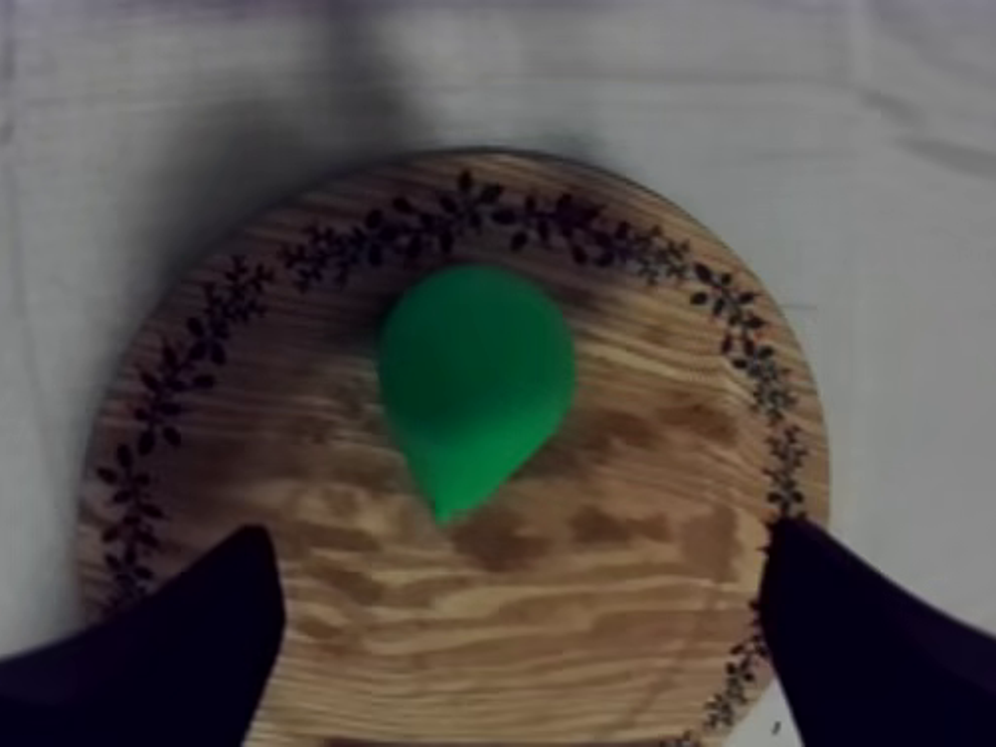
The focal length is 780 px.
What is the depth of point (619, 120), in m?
0.271
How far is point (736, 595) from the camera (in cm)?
32.4
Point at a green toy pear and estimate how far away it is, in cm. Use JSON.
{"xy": [478, 380], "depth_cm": 21.8}
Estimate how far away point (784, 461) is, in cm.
31.4
